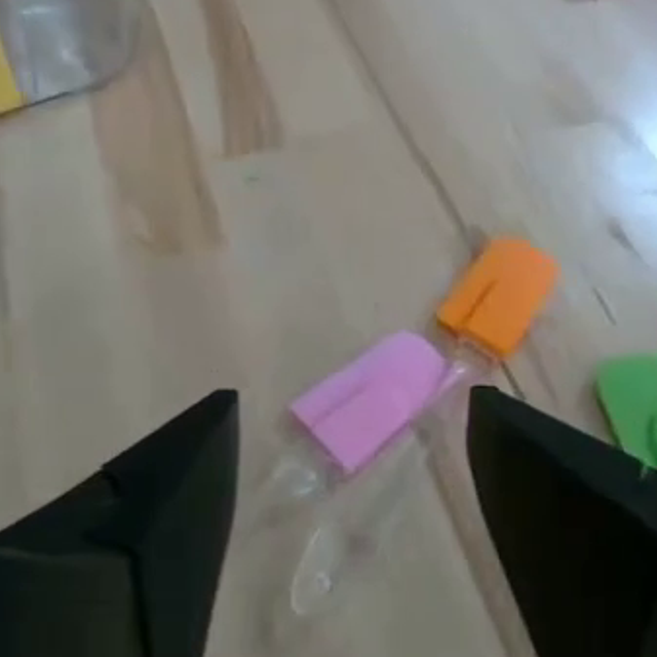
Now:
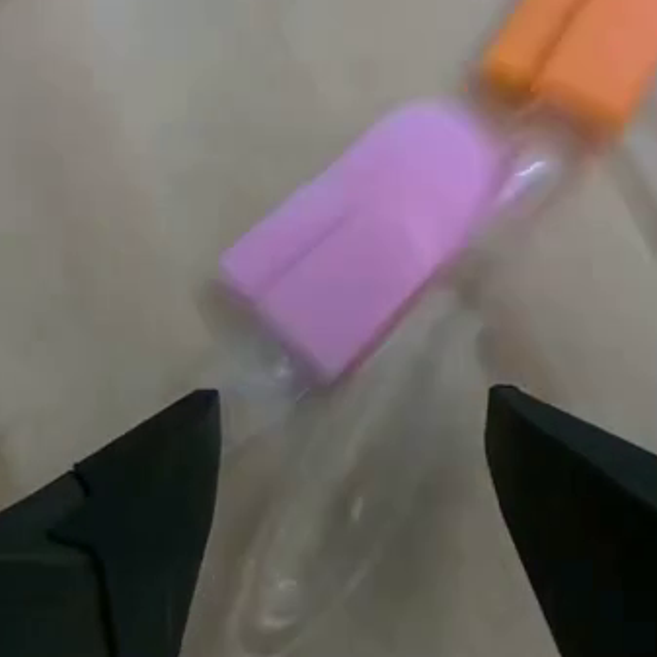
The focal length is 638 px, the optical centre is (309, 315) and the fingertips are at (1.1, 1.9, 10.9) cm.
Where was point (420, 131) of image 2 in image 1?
[404, 346]
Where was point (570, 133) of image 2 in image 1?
[480, 355]
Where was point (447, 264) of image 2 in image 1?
[413, 419]
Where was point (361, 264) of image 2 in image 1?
[368, 414]
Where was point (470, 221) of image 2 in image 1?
[427, 397]
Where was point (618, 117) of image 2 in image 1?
[503, 352]
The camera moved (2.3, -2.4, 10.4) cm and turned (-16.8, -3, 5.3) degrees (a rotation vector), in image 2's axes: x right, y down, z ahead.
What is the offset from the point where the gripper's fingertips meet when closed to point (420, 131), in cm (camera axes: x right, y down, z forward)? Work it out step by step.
Same point in image 1: (404, 346)
Lens distortion: small, but the point shifts too little to triangulate reliably
Depth ≈ 12.9 cm
Right of the camera = (x - centre x) * depth / focal length = (420 - 309) * 12.9 / 638 = 2.2 cm
Down from the camera = (y - centre y) * depth / focal length = (131 - 315) * 12.9 / 638 = -3.7 cm
Offset = (right, down, depth) - fingertips = (2.2, -3.7, 12.9) - (1.1, 1.9, 10.9) = (1.1, -5.6, 2.0) cm
If I closed now, would that point be between the fingertips? no
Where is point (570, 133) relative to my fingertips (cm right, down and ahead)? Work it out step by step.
Same point in image 1: (480, 355)
Lens distortion: small
Without the rotation = (480, 355) rotated by (16.8, 3, -5.3) degrees = (516, 146)
Disparity in x = 516 - 570 = -54 px
Pixels from centre = 516 - 309 = 207 px
Depth = (focal length * move right - pixels from centre * move ahead) / disparity = (638 * 2.3 - 207 * 10.4) / (-54) = (1467.4 - 2152.8) / (-54) = -685.4 / (-54) = 12.7 cm
Right of the camera = (x - centre x) * depth / focal length = (570 - 309) * 12.7 / 638 = 5.2 cm
Down from the camera = (y - centre y) * depth / focal length = (133 - 315) * 12.7 / 638 = -3.6 cm
Offset = (right, down, depth) - fingertips = (5.2, -3.6, 12.7) - (1.1, 1.9, 10.9) = (4.1, -5.5, 1.8) cm
If I closed now, would that point be between the fingertips? no
